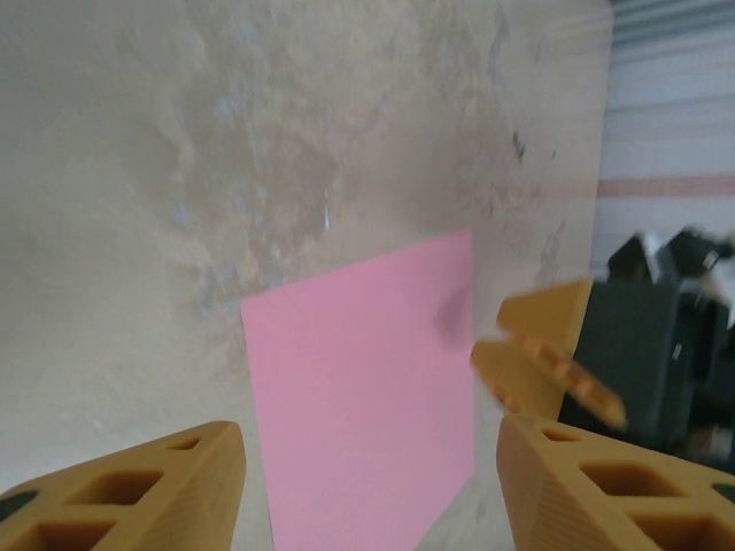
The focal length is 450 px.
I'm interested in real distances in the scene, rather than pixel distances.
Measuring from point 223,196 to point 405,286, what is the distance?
0.13 meters

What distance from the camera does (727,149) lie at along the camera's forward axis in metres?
0.57

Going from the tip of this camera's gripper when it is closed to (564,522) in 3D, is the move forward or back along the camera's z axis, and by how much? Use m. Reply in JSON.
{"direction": "back", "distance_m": 0.029}

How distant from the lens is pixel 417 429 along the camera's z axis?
27.9 cm

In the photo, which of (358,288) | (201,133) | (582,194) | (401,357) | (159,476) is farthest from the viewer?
(582,194)

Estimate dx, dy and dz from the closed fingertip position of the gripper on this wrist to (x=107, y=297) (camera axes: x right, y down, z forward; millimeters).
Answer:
(-75, -27, 35)

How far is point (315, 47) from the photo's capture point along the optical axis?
0.18m

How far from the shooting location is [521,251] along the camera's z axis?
0.40 meters

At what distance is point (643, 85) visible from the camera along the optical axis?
628 millimetres

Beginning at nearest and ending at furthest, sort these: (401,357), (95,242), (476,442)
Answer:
1. (95,242)
2. (401,357)
3. (476,442)

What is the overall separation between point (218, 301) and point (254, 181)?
0.05 metres

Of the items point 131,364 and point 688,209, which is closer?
point 131,364

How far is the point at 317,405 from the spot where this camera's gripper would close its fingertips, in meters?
0.12

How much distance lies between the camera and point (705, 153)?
0.59 metres

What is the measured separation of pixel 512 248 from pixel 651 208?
14.51 inches

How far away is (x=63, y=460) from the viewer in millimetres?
123

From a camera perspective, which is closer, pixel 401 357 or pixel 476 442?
pixel 401 357

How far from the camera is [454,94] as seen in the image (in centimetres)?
28.0

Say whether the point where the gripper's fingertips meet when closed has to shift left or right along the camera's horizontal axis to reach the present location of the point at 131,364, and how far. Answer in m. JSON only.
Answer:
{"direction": "left", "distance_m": 0.071}

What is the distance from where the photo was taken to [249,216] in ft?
0.54

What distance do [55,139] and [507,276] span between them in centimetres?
33.4

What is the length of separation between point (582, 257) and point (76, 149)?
0.60m

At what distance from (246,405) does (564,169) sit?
0.44 m

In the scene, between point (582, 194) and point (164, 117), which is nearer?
point (164, 117)

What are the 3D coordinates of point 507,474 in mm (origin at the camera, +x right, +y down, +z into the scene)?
(29, 40, 89)

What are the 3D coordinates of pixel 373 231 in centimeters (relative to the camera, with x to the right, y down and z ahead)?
(0.6, -2.1, 22.7)

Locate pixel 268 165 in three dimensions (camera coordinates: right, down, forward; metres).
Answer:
(-0.036, -0.041, 0.170)
